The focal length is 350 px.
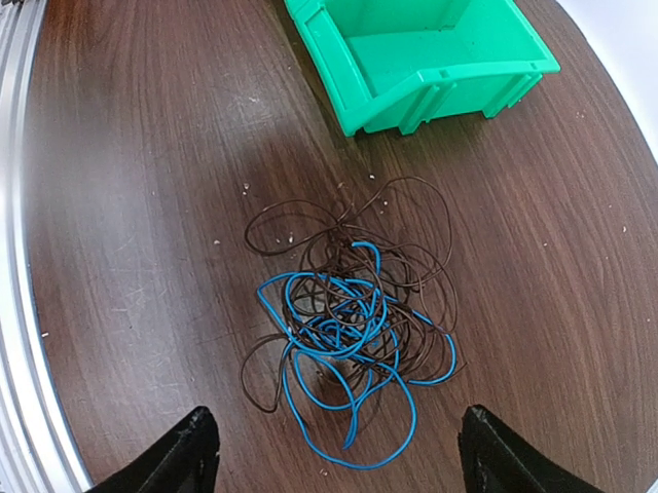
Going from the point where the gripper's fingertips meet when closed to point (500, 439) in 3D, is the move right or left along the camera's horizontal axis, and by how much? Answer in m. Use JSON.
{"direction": "right", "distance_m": 0.039}

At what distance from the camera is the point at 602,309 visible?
260 mm

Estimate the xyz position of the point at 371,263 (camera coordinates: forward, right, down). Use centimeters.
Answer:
(23.5, 2.5, 1.3)

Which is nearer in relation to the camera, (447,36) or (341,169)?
(341,169)

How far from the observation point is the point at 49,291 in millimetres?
195

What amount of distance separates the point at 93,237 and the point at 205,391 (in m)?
0.134

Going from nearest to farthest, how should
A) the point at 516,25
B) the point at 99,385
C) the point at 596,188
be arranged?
the point at 99,385 → the point at 516,25 → the point at 596,188

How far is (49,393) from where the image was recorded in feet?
0.583

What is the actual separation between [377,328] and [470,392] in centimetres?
10.6

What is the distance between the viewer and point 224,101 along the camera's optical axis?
0.247 meters

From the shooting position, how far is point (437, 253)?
0.245 meters

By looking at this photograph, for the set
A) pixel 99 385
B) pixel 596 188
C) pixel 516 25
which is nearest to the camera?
pixel 99 385

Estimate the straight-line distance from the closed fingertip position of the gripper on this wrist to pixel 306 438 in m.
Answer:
0.127

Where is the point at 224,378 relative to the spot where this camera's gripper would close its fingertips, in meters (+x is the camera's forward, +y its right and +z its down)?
(0.112, -0.072, 0.031)

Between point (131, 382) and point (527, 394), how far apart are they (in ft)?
0.965

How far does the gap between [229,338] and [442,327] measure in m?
0.145

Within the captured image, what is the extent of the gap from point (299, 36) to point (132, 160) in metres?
0.178

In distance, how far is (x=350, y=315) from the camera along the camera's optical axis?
0.219 metres

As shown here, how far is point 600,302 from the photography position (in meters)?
0.262

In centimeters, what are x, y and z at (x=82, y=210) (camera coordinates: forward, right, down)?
(21.2, -18.6, -2.6)

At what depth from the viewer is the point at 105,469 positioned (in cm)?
17.3

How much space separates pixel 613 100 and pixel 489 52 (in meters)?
0.243

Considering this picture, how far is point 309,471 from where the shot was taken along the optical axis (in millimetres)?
198

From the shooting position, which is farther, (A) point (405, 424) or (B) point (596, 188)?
(B) point (596, 188)

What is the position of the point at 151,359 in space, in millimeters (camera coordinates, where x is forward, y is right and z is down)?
(199, -120, 76)

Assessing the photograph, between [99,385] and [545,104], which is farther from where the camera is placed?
[545,104]

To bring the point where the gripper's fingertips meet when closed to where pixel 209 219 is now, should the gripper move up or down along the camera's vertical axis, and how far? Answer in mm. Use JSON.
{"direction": "up", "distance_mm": 72}
